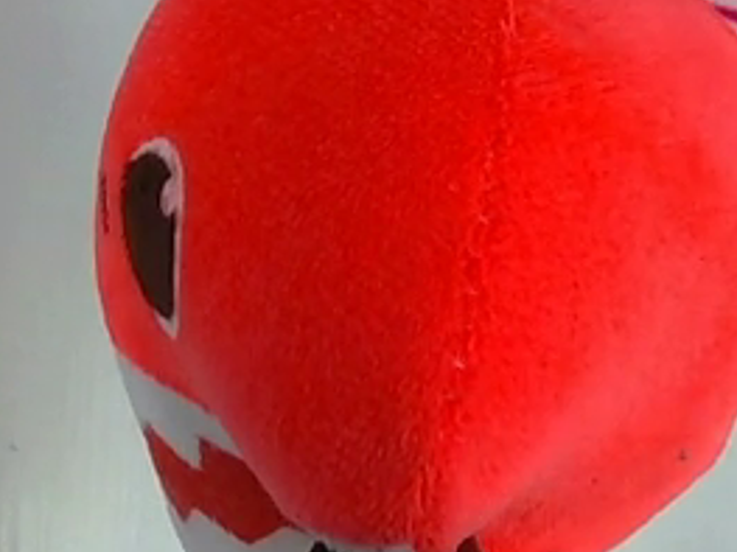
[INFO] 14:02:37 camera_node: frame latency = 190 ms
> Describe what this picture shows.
A close-up of a bright red plush toy with a dark eye outlined in pale white and a jagged red and white pattern below it, against a pale grey background.
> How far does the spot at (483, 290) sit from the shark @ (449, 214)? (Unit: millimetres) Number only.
9
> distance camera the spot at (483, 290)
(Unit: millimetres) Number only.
115
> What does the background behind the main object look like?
It is a plain, pale grey surface.
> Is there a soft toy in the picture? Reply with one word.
Yes
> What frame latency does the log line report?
The reported frame latency is 190 ms.
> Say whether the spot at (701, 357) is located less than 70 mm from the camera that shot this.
No.
